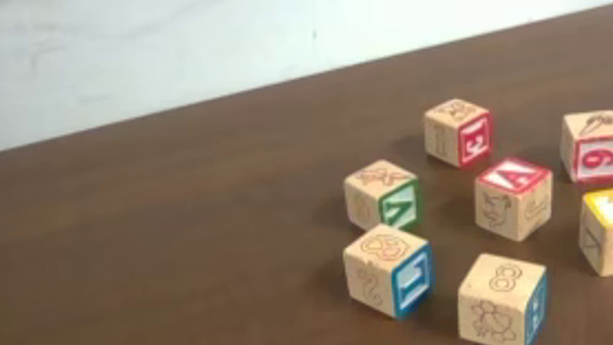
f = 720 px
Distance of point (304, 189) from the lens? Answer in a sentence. From where the picture was taken, point (304, 189) is about 46.8 centimeters away.
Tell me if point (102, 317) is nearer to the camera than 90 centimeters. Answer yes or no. yes
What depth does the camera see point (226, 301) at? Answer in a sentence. Looking through the camera, point (226, 301) is about 38.0 centimeters away.
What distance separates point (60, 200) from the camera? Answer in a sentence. Point (60, 200) appears at a camera distance of 50.8 centimeters.
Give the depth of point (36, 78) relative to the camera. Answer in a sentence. Measured from the camera, point (36, 78) is 58.5 centimeters away.
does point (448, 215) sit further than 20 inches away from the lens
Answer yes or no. no
